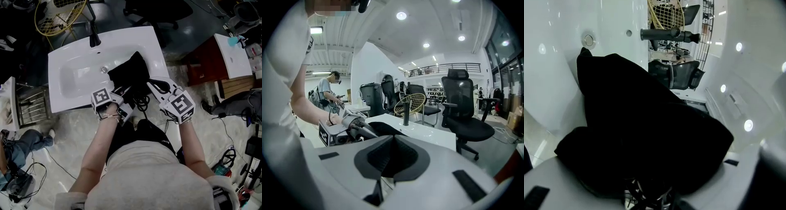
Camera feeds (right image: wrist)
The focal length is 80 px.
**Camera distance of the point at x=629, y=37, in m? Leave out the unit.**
0.196

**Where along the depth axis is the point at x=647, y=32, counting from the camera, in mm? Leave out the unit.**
214

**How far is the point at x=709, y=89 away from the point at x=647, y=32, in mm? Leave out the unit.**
6978

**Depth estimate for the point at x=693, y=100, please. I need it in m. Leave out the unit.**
5.587

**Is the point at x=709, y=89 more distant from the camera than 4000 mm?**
Yes

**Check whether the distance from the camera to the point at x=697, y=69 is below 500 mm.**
No

